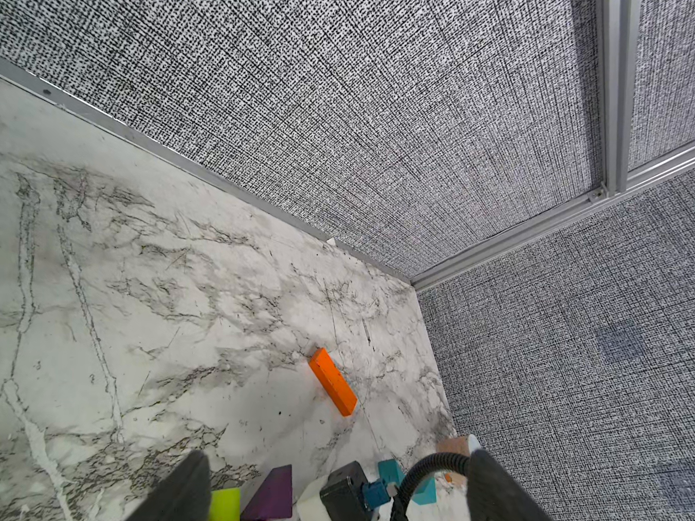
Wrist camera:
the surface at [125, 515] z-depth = 23 centimeters.
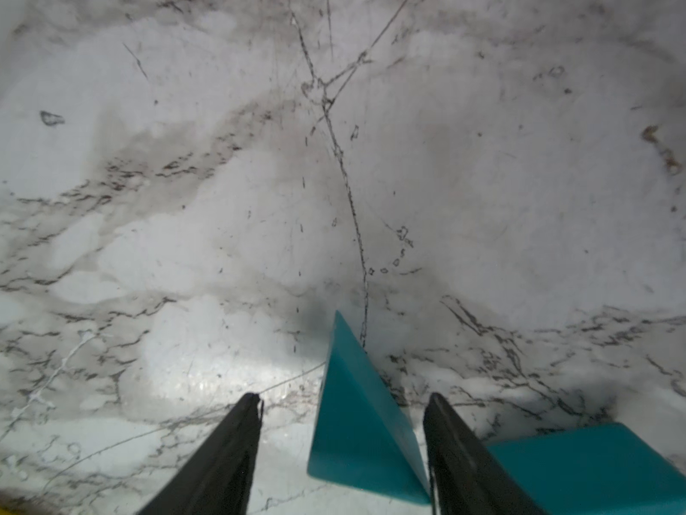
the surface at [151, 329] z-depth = 11 centimeters.
